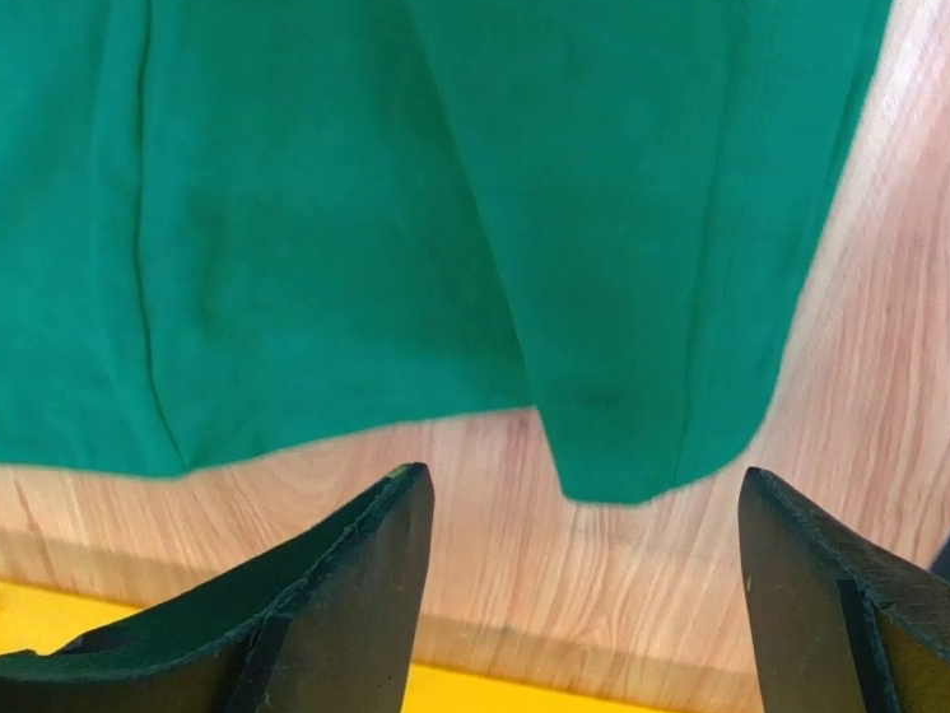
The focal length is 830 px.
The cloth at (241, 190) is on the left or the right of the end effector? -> left
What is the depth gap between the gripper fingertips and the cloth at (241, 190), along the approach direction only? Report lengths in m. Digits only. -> 0.056
